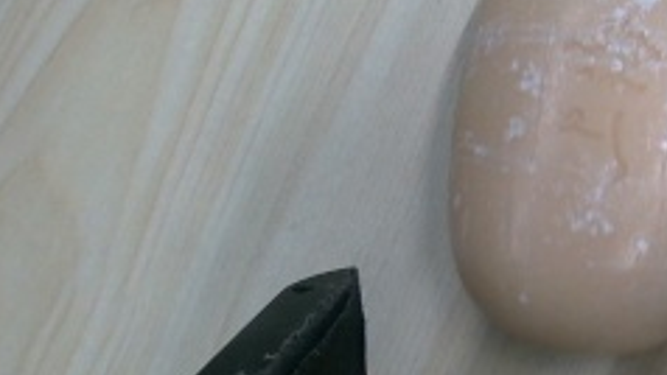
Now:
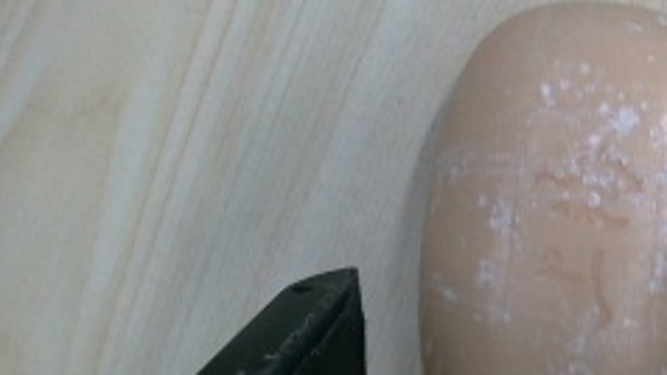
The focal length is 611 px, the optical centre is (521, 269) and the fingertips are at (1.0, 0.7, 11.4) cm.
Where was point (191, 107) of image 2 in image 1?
out of view
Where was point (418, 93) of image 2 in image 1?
out of view
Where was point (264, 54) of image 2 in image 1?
out of view
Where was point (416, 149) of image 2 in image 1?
[451, 45]
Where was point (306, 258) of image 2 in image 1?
[344, 141]
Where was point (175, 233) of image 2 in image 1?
[224, 111]
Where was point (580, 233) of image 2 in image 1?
[602, 95]
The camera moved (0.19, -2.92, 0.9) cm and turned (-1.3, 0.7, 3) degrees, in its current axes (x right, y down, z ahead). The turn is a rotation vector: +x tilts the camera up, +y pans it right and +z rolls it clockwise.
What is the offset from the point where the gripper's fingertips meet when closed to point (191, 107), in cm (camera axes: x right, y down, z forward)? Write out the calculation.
In image 1: out of view, so can't triangulate
Depth by eye ≈ 13.5 cm
Right of the camera = (x - centre x) · depth / focal length = (191 - 521) · 13.5 / 611 = -7.3 cm
Down from the camera = (y - centre y) · depth / focal length = (107 - 269) · 13.5 / 611 = -3.6 cm
Offset = (right, down, depth) - fingertips = (-7.3, -3.6, 13.5) - (1.0, 0.7, 11.4) = (-8.3, -4.3, 2.1) cm
Between the fingers? no
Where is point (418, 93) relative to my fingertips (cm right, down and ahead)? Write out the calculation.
In image 1: out of view, so can't triangulate
Depth by eye ≈ 13.3 cm
Right of the camera = (x - centre x) · depth / focal length = (418 - 521) · 13.3 / 611 = -2.2 cm
Down from the camera = (y - centre y) · depth / focal length = (93 - 269) · 13.3 / 611 = -3.8 cm
Offset = (right, down, depth) - fingertips = (-2.2, -3.8, 13.3) - (1.0, 0.7, 11.4) = (-3.2, -4.5, 1.9) cm
Between the fingers? no
